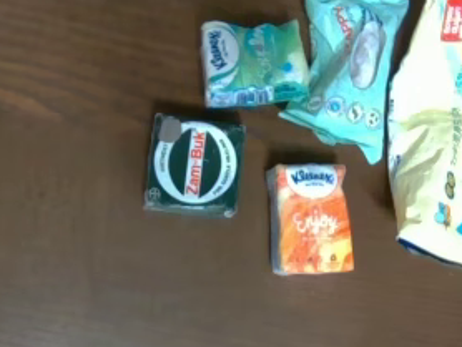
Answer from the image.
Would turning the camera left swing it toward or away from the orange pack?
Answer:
away from
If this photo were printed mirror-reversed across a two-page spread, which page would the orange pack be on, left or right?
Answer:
left
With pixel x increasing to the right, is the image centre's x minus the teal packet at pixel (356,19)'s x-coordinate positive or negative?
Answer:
negative
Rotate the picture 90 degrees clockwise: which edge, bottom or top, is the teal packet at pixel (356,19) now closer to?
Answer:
bottom
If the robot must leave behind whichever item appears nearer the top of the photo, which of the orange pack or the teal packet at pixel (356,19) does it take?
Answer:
the orange pack
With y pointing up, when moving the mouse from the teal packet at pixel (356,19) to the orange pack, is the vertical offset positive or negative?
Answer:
negative
